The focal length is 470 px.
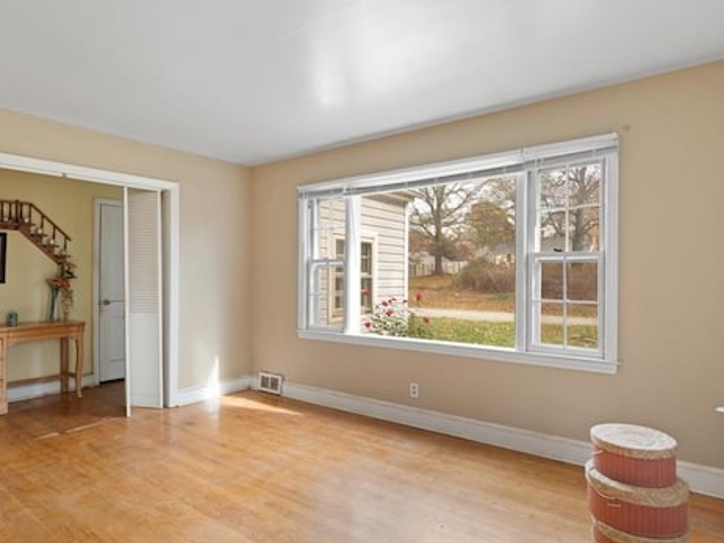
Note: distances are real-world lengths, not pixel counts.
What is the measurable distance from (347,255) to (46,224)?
349cm

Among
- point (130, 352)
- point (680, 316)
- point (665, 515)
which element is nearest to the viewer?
point (665, 515)

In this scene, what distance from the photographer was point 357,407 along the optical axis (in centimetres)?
455

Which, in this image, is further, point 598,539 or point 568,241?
point 568,241

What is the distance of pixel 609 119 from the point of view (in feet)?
10.2

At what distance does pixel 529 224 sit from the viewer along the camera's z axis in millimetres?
3459

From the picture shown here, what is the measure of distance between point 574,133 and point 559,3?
122cm

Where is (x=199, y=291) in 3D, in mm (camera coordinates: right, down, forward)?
(-1742, 220, 5130)

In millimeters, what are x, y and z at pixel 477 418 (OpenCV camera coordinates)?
(941, 1187, 3735)

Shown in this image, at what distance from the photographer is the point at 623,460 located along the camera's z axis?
217 centimetres

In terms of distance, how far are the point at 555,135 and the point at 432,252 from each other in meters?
1.80

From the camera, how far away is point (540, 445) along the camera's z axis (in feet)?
11.1

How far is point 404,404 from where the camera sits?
421 cm

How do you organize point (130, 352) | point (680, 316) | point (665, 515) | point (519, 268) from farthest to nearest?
point (130, 352), point (519, 268), point (680, 316), point (665, 515)

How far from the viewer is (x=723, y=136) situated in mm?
2705

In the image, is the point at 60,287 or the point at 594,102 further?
the point at 60,287

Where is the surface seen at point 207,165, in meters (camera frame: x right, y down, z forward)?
(-1.69, -1.17, 5.24)

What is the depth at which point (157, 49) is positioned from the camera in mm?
2780

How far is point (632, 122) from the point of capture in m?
3.03

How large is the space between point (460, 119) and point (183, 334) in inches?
138

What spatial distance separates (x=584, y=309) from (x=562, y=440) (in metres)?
0.96

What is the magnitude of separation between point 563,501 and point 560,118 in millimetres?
2563

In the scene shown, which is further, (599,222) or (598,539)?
(599,222)
